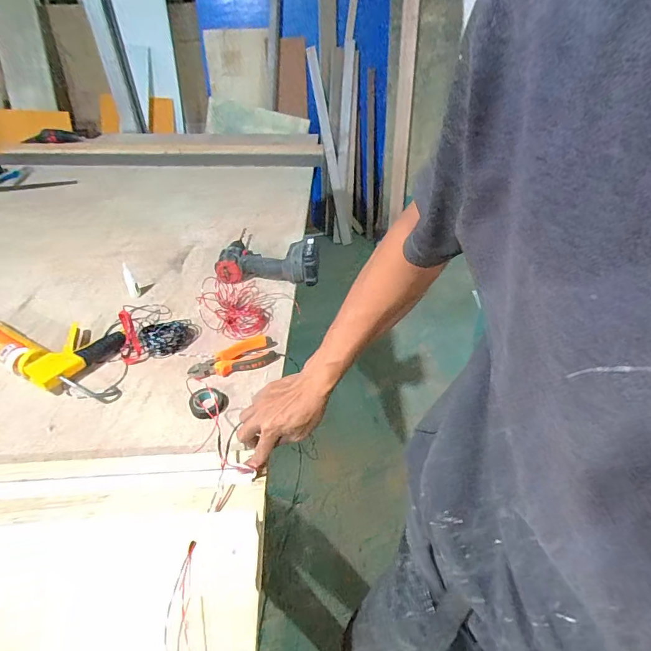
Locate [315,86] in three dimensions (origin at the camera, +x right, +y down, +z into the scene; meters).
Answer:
(-0.062, -1.527, 2.561)

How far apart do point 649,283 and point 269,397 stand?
44.8cm

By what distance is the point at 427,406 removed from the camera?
1920 millimetres

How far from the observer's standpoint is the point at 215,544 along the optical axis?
46.0 centimetres

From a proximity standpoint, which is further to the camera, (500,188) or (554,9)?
(500,188)

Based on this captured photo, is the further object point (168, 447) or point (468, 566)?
point (168, 447)

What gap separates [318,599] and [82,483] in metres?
0.961

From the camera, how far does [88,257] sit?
3.804 ft

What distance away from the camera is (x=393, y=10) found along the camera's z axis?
2138 mm

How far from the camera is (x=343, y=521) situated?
140.0cm

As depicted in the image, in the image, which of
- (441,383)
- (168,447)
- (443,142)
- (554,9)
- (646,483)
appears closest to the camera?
(554,9)

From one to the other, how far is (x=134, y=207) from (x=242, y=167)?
19.93 inches

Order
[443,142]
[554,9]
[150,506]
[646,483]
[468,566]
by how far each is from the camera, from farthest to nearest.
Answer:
[150,506], [468,566], [443,142], [646,483], [554,9]

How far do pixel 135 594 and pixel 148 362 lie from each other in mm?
403

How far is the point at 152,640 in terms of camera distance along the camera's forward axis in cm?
40.7

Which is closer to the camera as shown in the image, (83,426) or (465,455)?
(465,455)

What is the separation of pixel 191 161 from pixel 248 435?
5.116ft

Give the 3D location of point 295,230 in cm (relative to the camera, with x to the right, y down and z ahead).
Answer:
(-9.1, -28.6, 120.7)

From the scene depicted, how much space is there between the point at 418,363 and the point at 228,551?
1.630 metres

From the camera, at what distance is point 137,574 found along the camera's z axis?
17.82 inches

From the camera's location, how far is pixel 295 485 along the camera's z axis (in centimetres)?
152.7

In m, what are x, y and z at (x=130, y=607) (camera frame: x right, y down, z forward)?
(-0.210, 0.304, 0.433)

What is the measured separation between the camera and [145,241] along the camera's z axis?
118.0cm
